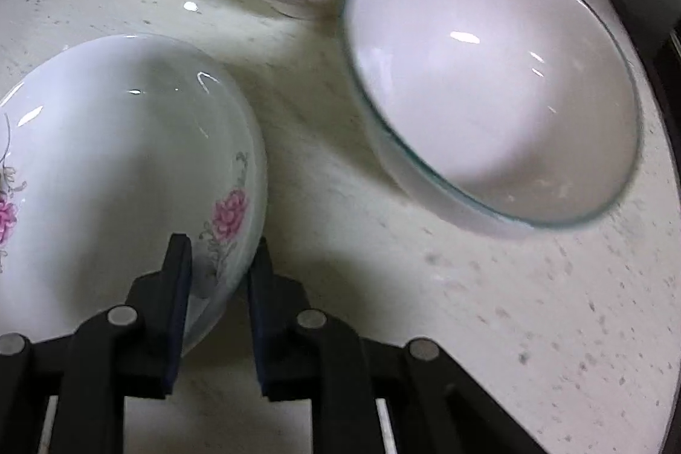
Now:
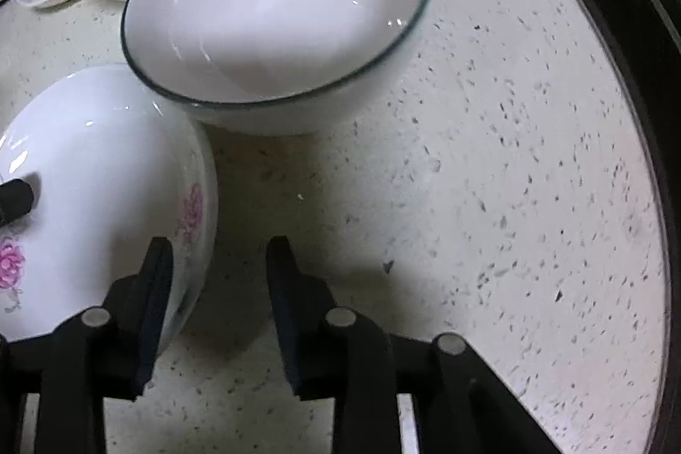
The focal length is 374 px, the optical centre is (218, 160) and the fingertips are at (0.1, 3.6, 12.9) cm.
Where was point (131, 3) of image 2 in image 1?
[353, 14]
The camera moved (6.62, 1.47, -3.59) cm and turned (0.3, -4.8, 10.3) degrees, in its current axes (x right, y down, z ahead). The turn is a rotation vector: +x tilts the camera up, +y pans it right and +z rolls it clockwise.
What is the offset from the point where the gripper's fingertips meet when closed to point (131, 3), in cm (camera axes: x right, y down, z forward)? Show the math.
Match in image 1: (353, 14)
Lens distortion: noticeable, but triangulation still works here
With the camera's turn undone = (353, 14) rotated by (-0.3, 4.8, -10.3) degrees = (360, -14)
Disparity in x = 360 − 131 = 229 px
Pixels from centre = 360 − 218 = 142 px
Depth = (focal length × move right − pixels from centre × move ahead) ÷ disparity = (374 × 6.62 − 142 × (-3.59)) ÷ 229 = (2475.88 − (-509.78)) ÷ 229 = 2985.66 ÷ 229 = 13.0 cm
Right of the camera ≈ -3.3 cm
Down from the camera ≈ -6.0 cm
From the fingertips = (right, down, depth) − fingertips = (-3.3, -6.0, 13.0) − (0.1, 3.6, 12.9) = (-3.4, -9.6, 0.1) cm
If I closed now, would that point be between the fingertips? no
